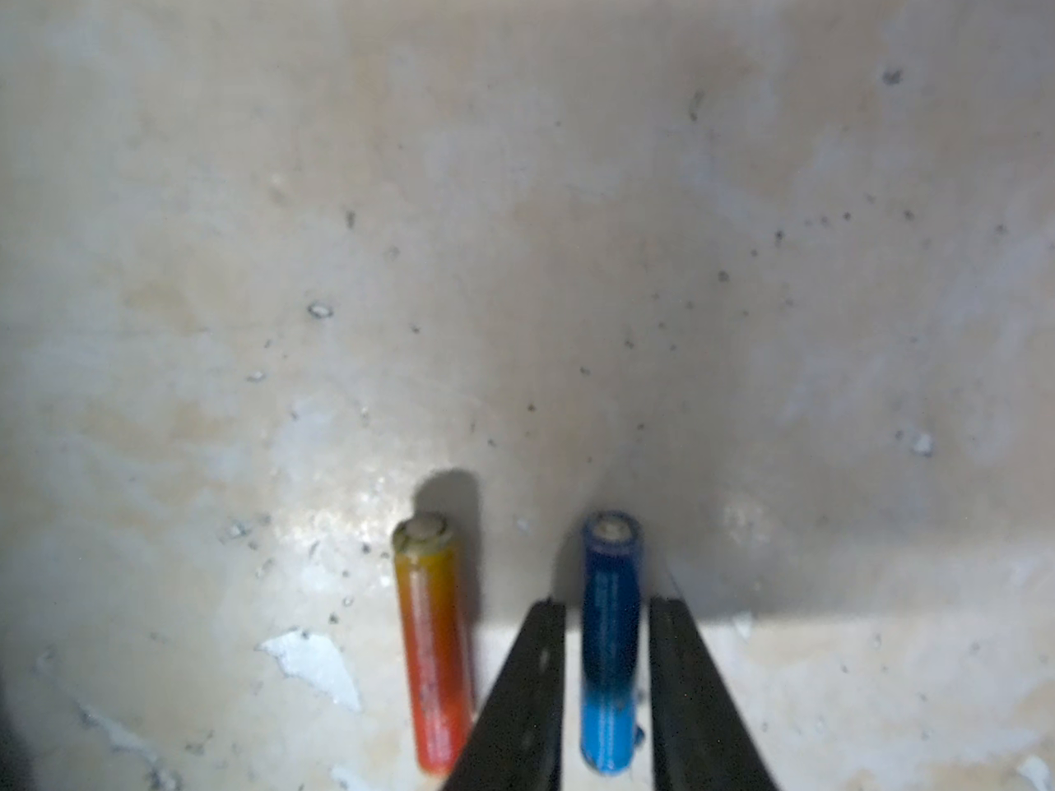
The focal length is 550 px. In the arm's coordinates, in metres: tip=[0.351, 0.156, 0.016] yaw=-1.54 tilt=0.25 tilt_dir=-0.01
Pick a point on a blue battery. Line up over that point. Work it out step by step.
Blue battery: at (611, 640)
Where the gripper would land: (583, 636)
Gap right in the picture ~ 0.004 m
Gap up in the picture ~ 0.003 m
Picture right, in the arm's axes = (cos(yaw), sin(yaw)) = (cos(-1.54), sin(-1.54)) = (0.031, -1.000)
Picture up, in the arm's axes = (-sin(yaw), cos(yaw)) = (1.000, 0.031)
Move = gap right * picture right + gap up * picture up = 0.004 * (0.031, -1.000) + 0.003 * (1.000, 0.031) = (0.003, -0.004) m
New position = tip + move = (0.351, 0.156) + (0.003, -0.004) = (0.354, 0.152) m
Distance to move = sqrt(0.003**2 + (-0.004)**2) = 0.005 m
Lined up already (within 0.02 m)? 0.005 < 0.02, so yes
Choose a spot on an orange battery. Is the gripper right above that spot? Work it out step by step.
Orange battery: at (432, 648)
Where the gripper would land: (583, 636)
Gap right in the picture ~ -0.024 m
Gap up in the picture ~ 0.003 m
Picture right, in the arm's axes = (cos(yaw), sin(yaw)) = (cos(-1.54), sin(-1.54)) = (0.031, -1.000)
Picture up, in the arm's axes = (-sin(yaw), cos(yaw)) = (1.000, 0.031)
Move = gap right * picture right + gap up * picture up = -0.024 * (0.031, -1.000) + 0.003 * (1.000, 0.031) = (0.002, 0.024) m
New position = tip + move = (0.351, 0.156) + (0.002, 0.024) = (0.353, 0.180) m
Distance to move = sqrt(0.002**2 + 0.024**2) = 0.024 m
Lined up (within 0.02 m)? 0.024 >= 0.02, so no
